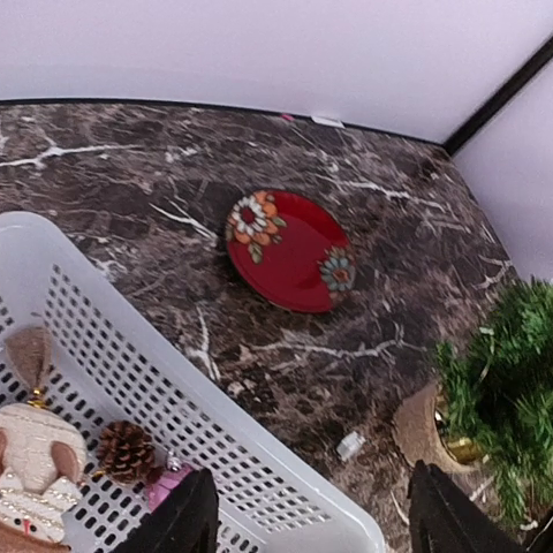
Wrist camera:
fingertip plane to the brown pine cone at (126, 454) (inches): 3.9
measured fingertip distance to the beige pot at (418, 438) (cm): 29.5
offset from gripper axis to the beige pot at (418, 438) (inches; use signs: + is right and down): 4.2, 7.7
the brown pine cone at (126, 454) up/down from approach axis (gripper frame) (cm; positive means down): 11.4
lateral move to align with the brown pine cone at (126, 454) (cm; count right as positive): -12.3
